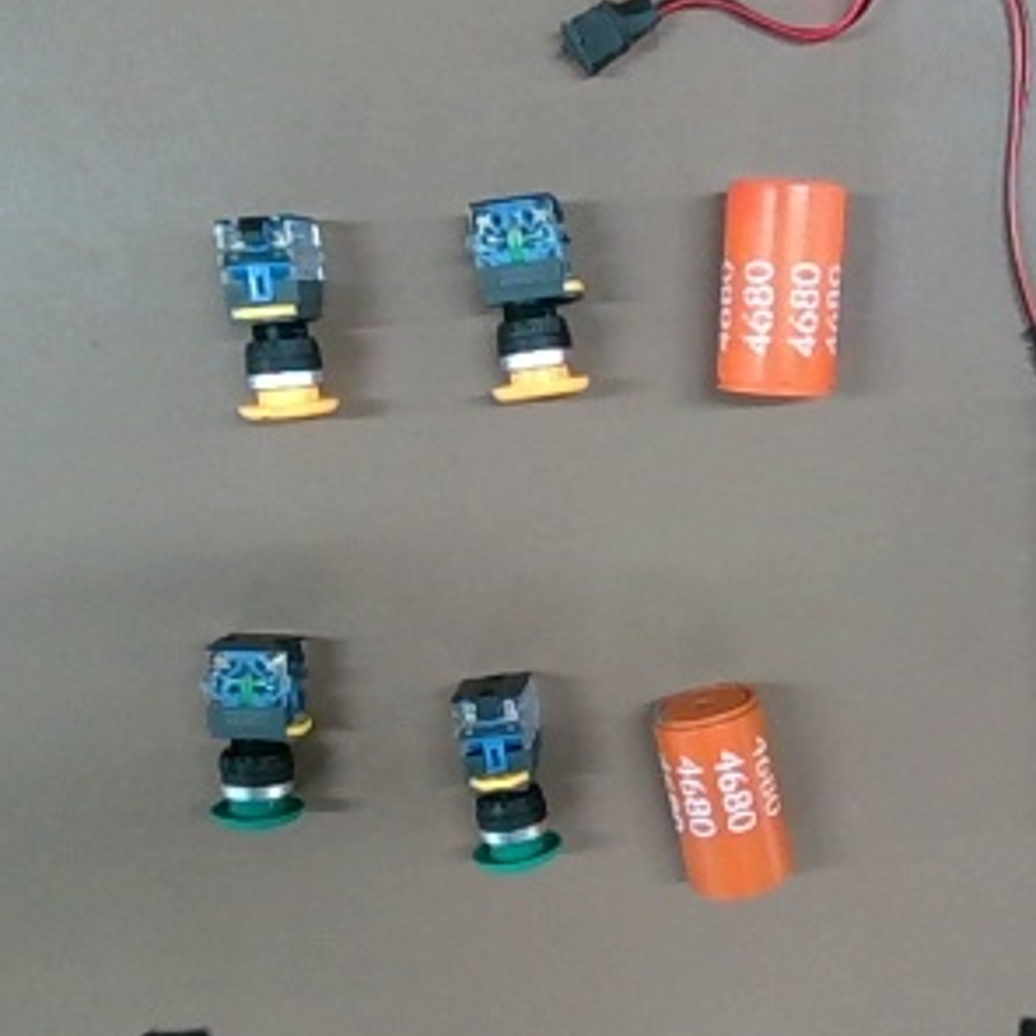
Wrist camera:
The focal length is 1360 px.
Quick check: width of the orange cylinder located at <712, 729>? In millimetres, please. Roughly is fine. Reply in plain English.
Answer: The breadth of the orange cylinder located at <712, 729> is about 45 millimetres.
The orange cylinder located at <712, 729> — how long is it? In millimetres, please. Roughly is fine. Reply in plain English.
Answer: The longest measurement of the orange cylinder located at <712, 729> is around 88 millimetres.
